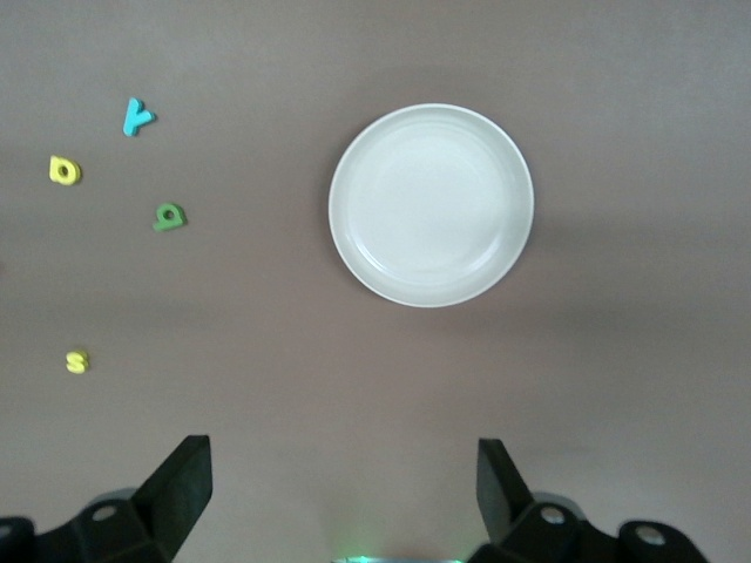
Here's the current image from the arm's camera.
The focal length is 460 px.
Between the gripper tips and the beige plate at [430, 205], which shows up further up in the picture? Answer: the beige plate at [430, 205]
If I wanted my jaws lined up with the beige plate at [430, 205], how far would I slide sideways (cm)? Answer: 6.6 centimetres to the right
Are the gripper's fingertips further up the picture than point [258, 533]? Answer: yes
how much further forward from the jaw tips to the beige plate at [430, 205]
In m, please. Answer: 0.308 metres
